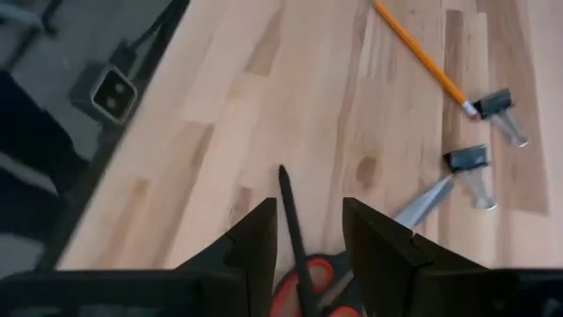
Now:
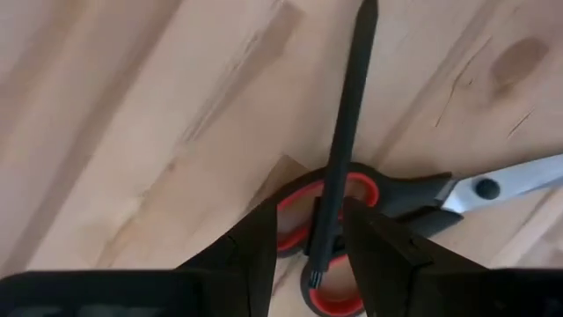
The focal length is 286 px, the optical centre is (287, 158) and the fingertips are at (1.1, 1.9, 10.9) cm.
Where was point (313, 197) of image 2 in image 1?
[295, 285]
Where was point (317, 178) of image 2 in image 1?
[293, 273]
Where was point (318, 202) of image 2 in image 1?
[297, 285]
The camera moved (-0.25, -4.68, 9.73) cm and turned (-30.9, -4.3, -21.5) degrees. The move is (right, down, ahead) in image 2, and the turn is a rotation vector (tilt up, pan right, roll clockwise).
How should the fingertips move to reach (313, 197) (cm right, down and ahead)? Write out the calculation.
In image 1: (295, 285)
Lens distortion: small
Corrected for the turn = (295, 285) rotated by (30.9, 4.3, 21.5) degrees = (299, 125)
Disparity in y = 125 − 197 = -72 px
Pixels from centre = 125 − 158 = -33 px
Depth = (focal length × move down − pixels from centre × move ahead) ÷ disparity = (286 × (-4.68) − (-33) × 9.73) ÷ (-72) = (-1338.48 − (-321.09)) ÷ (-72) = -1017.39 ÷ (-72) = 14.1 cm
Right of the camera = (x − centre x) × depth ÷ focal length = (313 − 287) × 14.1 ÷ 286 = 1.3 cm
Down from the camera = (y − centre y) × depth ÷ focal length = (197 − 158) × 14.1 ÷ 286 = 1.9 cm
From the fingertips = (right, down, depth) − fingertips = (1.3, 1.9, 14.1) − (1.1, 1.9, 10.9) = (0.2, 0.0, 3.2) cm
Between the fingers? no
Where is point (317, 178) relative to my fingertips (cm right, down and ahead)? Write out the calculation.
In image 1: (293, 273)
Lens distortion: small
Corrected for the turn = (293, 273) rotated by (30.9, 4.3, 21.5) degrees = (302, 115)
Disparity in y = 115 − 178 = -63 px
Pixels from centre = 115 − 158 = -43 px
Depth = (focal length × move down − pixels from centre × move ahead) ÷ disparity = (286 × (-4.68) − (-43) × 9.73) ÷ (-63) = (-1338.48 − (-418.39)) ÷ (-63) = -920.09 ÷ (-63) = 14.6 cm
Right of the camera = (x − centre x) × depth ÷ focal length = (317 − 287) × 14.6 ÷ 286 = 1.5 cm
Down from the camera = (y − centre y) × depth ÷ focal length = (178 − 158) × 14.6 ÷ 286 = 1.0 cm
From the fingertips = (right, down, depth) − fingertips = (1.5, 1.0, 14.6) − (1.1, 1.9, 10.9) = (0.4, -0.9, 3.7) cm
Between the fingers? no
